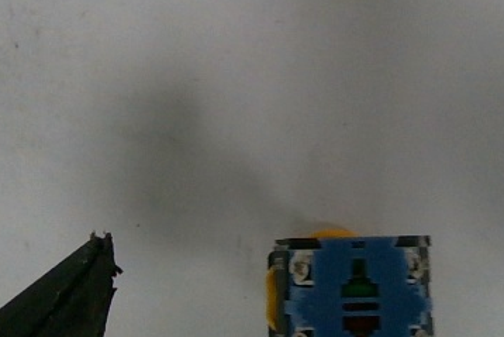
- lateral and vertical gripper move to the blue block at [355, 306] (mm; positive means right and down): [6, 23]
- the blue block at [355, 306] forward separation from fingertips along the gripper's axis (mm): 5
